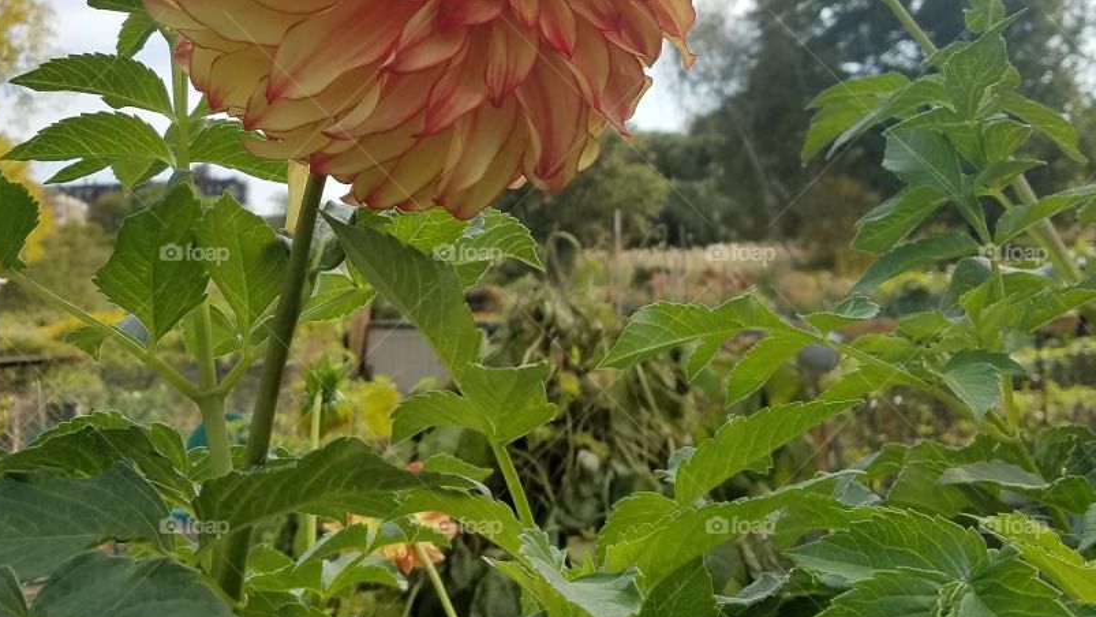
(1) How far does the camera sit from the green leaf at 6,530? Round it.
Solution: That's 29 in.
